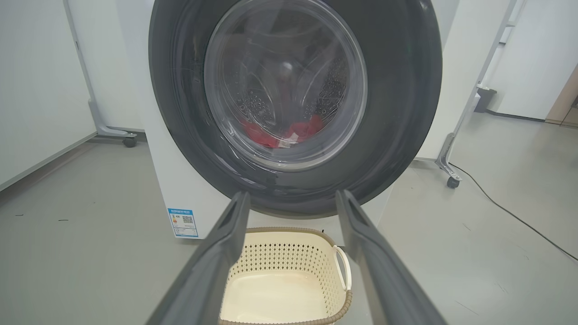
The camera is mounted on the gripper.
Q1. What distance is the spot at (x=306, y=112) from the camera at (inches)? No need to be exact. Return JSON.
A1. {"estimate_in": 20}

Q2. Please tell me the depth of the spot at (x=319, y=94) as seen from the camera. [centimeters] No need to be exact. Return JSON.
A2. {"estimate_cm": 47}

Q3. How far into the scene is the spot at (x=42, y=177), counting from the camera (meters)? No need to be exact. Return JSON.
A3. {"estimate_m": 0.82}

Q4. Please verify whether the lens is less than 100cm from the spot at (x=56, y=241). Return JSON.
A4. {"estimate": true}

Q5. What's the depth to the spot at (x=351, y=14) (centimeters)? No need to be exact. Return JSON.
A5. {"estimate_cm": 34}

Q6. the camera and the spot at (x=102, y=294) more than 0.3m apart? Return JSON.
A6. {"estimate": true}

